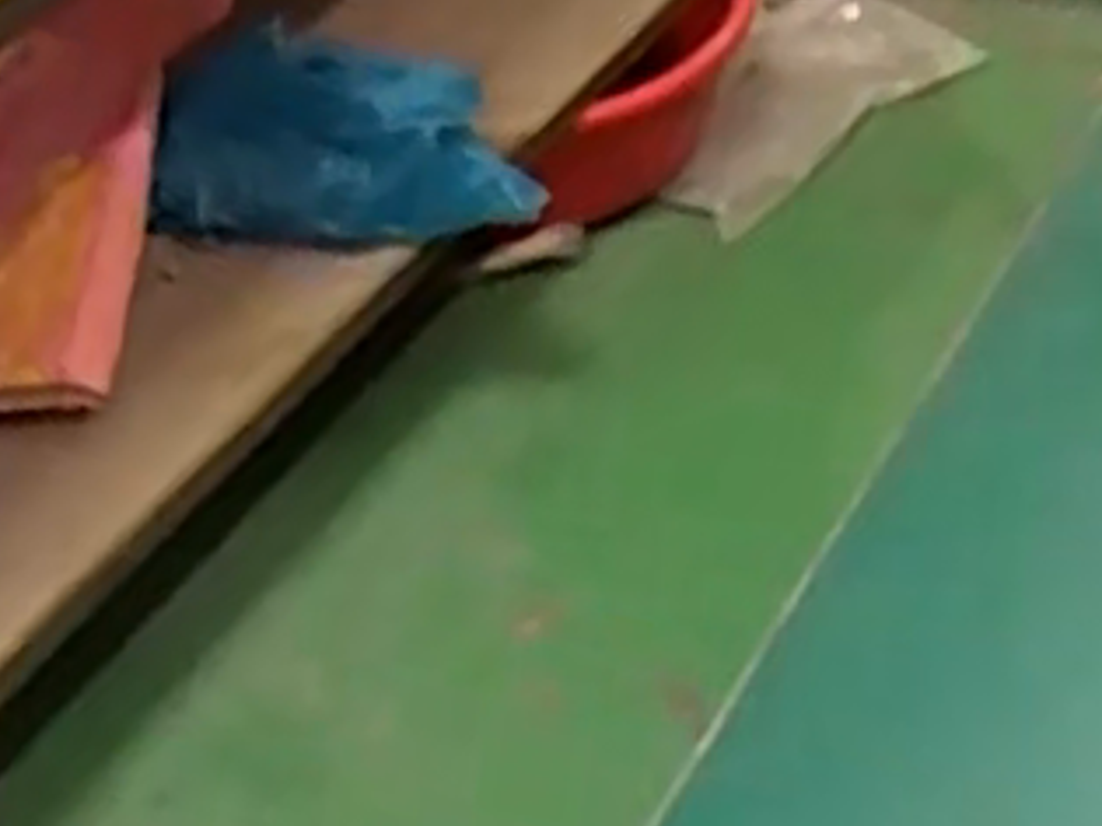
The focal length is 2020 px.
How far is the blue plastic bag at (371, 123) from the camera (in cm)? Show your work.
Edge pixels: (153, 156), (543, 189)
True span ≈ 27.7 cm
Span in pixels = √((543 - 153)² + (189 - 156)²) = 391 px
Distance = focal length · true span / span in pixels = 2020 · 27.7 / 391 = 143.1 cm
